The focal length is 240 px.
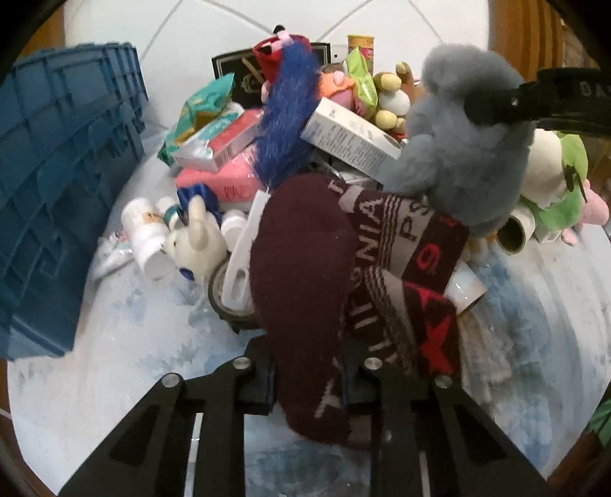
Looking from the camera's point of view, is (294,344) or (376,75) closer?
(294,344)

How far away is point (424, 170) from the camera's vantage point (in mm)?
129

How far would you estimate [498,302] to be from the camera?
6.20 inches

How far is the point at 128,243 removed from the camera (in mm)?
215

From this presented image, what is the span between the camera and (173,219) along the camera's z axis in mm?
209

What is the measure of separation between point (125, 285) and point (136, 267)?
0.97 inches

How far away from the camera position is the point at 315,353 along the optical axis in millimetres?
91

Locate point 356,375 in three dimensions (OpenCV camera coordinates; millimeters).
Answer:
(19, 44, 78)

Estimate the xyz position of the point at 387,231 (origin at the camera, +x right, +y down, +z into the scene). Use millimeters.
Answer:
(57, -19, 155)

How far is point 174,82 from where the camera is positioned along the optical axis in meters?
0.463

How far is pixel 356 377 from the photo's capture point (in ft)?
0.255

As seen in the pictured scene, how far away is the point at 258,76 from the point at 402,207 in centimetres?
49.2

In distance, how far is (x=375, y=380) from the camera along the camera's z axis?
0.072 metres

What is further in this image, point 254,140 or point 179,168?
point 179,168

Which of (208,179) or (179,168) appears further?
(179,168)

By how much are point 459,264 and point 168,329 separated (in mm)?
236

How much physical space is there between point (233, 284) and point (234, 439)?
10.6 cm

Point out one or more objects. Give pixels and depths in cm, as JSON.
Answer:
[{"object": "pale blue sheet", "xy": [126, 344], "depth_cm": 15.9}]
